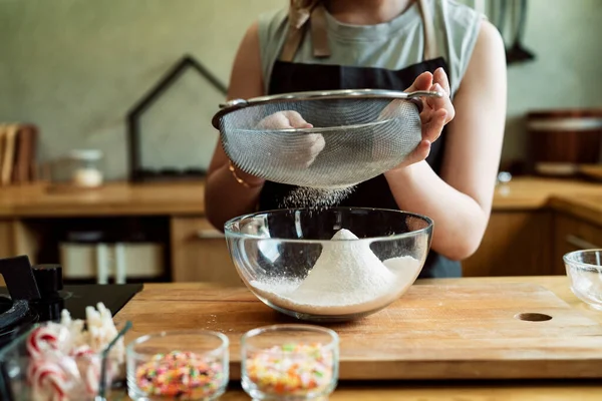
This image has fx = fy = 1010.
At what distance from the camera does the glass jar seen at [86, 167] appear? 95.9 inches.
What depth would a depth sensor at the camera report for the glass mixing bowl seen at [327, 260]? 41.5 inches.
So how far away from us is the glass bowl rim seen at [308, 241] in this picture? 40.4 inches.
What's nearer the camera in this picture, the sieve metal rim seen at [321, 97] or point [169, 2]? The sieve metal rim seen at [321, 97].
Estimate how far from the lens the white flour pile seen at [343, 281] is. 41.6 inches.
